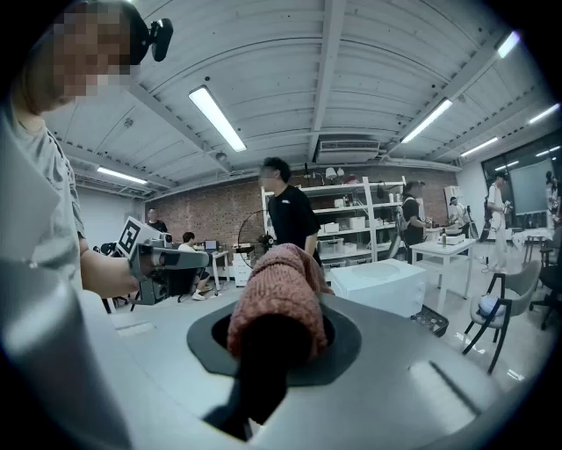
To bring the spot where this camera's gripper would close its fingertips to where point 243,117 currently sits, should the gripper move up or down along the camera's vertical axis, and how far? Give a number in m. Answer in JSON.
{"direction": "up", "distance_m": 1.637}

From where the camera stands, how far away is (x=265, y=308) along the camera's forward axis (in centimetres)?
6.3

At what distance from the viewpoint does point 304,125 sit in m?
1.985

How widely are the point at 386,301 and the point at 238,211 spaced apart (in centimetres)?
317.0

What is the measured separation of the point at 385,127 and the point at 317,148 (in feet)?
4.808

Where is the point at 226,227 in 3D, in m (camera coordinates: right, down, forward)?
(-1.354, 0.141, 3.176)

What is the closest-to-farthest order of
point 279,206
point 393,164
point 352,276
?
point 352,276 → point 279,206 → point 393,164

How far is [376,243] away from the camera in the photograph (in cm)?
217.2

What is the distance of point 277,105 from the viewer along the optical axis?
1540 mm

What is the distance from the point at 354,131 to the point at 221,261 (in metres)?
3.891

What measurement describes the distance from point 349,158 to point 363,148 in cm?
41.1

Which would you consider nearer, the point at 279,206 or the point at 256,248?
the point at 279,206

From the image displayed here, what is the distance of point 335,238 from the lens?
238.9cm

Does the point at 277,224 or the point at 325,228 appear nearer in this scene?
the point at 277,224

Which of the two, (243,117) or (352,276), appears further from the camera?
(243,117)

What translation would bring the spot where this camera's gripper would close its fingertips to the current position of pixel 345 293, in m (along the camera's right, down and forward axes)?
(0.293, 0.264, 0.397)

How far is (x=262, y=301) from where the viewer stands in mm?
65

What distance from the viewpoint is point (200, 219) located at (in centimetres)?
327.7

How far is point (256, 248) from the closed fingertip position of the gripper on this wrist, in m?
3.065

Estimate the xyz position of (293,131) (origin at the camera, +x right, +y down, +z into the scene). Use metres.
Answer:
(0.239, -1.594, 2.070)

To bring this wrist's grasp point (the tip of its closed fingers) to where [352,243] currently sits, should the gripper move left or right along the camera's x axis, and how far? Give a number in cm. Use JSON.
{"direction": "right", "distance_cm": 139.5}

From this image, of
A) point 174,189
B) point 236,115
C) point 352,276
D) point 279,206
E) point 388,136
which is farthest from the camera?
point 174,189

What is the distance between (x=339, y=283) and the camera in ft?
1.996

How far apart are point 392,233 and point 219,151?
13.269 ft

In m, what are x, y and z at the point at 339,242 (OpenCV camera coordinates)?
(1.060, 0.368, 2.238)

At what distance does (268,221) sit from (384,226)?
7.484ft

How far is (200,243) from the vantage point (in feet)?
10.112
